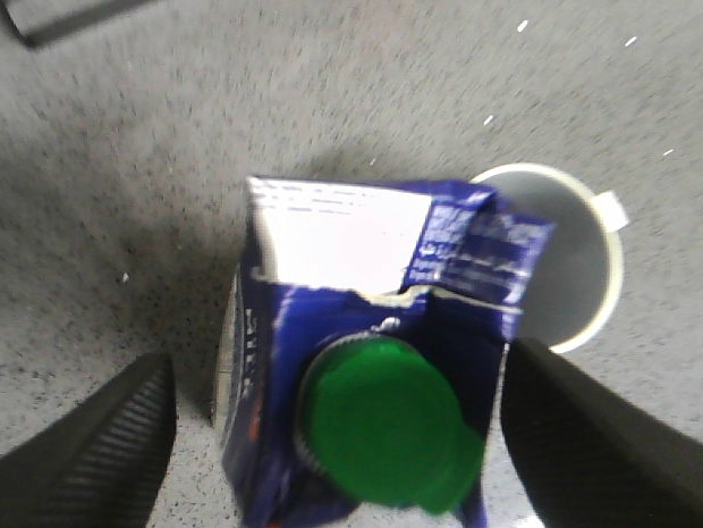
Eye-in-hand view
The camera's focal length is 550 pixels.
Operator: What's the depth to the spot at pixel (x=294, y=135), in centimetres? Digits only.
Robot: 34.0
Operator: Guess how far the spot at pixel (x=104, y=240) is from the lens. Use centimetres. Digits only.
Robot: 30.3
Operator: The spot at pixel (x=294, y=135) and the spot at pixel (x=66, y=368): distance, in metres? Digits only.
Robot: 0.179
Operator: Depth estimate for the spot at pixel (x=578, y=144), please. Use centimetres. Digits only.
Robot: 37.0
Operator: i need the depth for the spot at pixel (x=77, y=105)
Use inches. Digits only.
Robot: 12.3
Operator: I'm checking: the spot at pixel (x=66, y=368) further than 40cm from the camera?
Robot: No.
